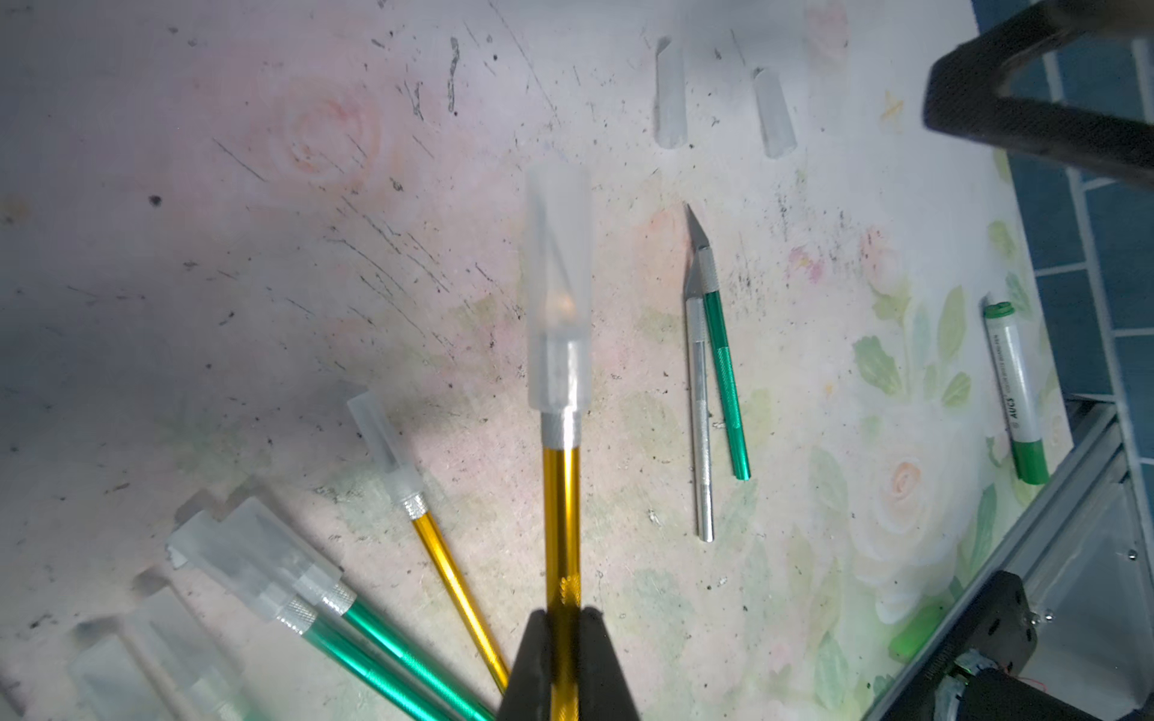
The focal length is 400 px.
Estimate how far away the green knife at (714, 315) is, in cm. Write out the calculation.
Real size ~ 12.4 cm
Edges: (697, 219), (745, 479)
Size in the image = sqrt((745 - 697)**2 + (479 - 219)**2) = 264 px
Distance from the camera = focal length * real size / size in the image = 400 * 12.4 / 264 = 18.8 cm
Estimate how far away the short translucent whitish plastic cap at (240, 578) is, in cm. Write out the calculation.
Real size ~ 3.9 cm
Edges: (183, 524), (277, 614)
Size in the image = sqrt((277 - 183)**2 + (614 - 524)**2) = 130 px
Distance from the camera = focal length * real size / size in the image = 400 * 3.9 / 130 = 12.0 cm
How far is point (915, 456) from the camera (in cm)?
26.8
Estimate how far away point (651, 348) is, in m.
0.193
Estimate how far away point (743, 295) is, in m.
0.212
